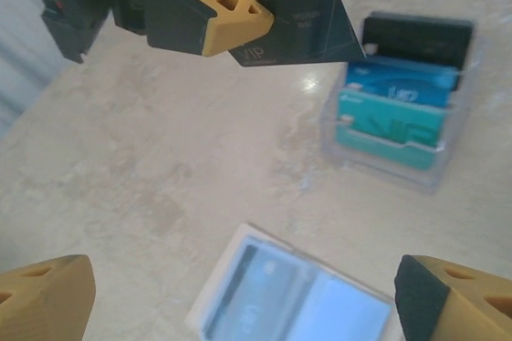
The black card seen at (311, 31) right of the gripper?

Yes.

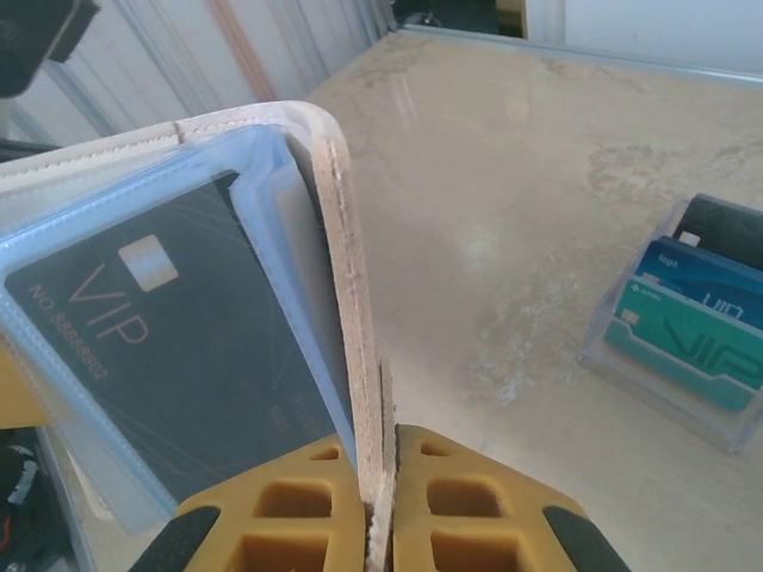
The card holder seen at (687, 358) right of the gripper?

Yes.

